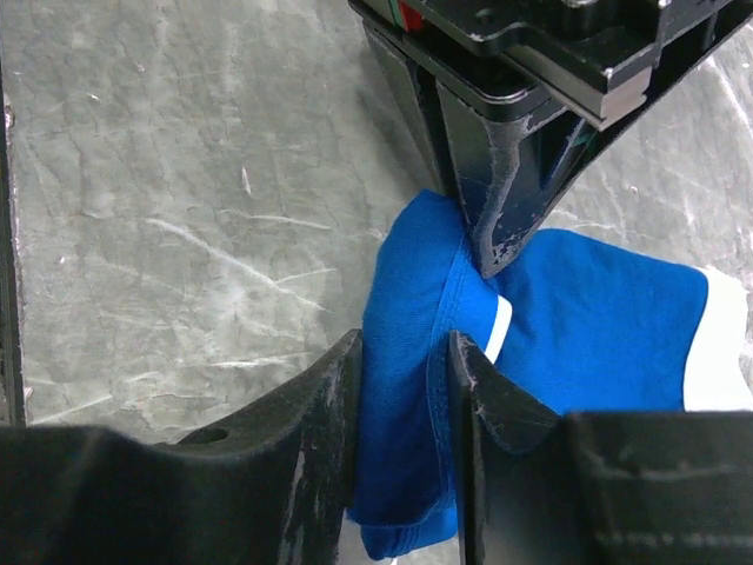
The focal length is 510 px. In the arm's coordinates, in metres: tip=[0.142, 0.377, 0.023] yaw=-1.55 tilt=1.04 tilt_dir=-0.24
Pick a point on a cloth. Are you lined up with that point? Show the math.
Cloth: at (608, 326)
Where the gripper would land if it went straight down: (409, 344)
Error right in the image ~ 0.074 m
Error up in the image ~ 0.005 m
Image right, in the arm's axes = (cos(yaw), sin(yaw)) = (cos(-1.55), sin(-1.55)) = (0.021, -1.000)
Image up, in the arm's axes = (-sin(yaw), cos(yaw)) = (1.000, 0.021)
Move = error right * image right + error up * image up = 0.074 * (0.021, -1.000) + 0.005 * (1.000, 0.021) = (0.007, -0.074) m
Goal = tip + move = (0.142, 0.377) + (0.007, -0.074) = (0.149, 0.303) m
Distance to move = sqrt(0.007**2 + (-0.074)**2) = 0.074 m
Lined up (within 0.02 m)? 0.074 >= 0.02, so no
